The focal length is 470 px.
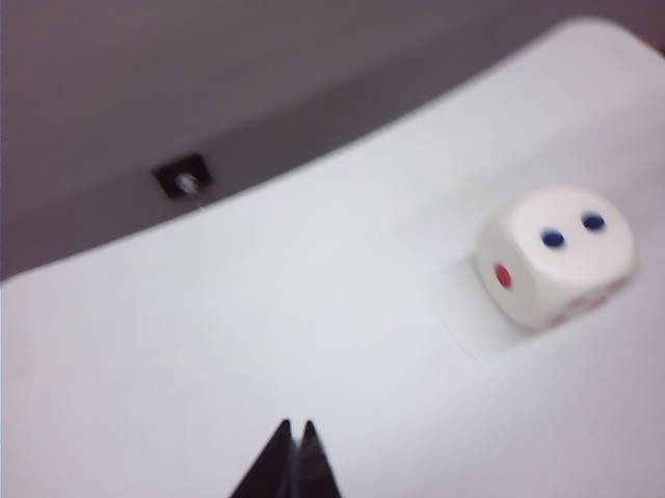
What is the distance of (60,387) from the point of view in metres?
0.36

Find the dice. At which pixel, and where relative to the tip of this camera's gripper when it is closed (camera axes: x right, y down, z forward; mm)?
[557,259], offset (148, -32, 209)

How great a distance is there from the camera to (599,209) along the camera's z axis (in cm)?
32.2

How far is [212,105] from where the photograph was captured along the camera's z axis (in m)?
0.78

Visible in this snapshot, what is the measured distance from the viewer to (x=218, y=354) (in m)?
0.37

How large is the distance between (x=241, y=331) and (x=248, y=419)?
6.8 cm

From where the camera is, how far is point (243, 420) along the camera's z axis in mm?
341

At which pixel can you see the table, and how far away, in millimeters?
(260,333), 375 millimeters

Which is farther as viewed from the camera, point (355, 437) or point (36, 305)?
point (36, 305)

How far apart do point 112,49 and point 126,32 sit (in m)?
0.03

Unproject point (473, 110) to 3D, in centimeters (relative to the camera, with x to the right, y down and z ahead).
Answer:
(13.6, -14.4, 48.6)

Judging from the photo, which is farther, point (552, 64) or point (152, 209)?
point (152, 209)

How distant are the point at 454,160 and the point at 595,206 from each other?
0.516 feet

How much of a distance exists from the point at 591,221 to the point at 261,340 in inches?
9.98

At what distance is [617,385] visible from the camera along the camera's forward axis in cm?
34.0

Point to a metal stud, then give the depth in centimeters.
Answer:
(185, 177), 86.7 centimeters

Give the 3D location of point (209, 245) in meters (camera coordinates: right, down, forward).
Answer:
(-0.117, -0.004, 0.419)

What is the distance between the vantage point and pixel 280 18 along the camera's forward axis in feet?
2.33

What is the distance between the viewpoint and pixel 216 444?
1.095 ft
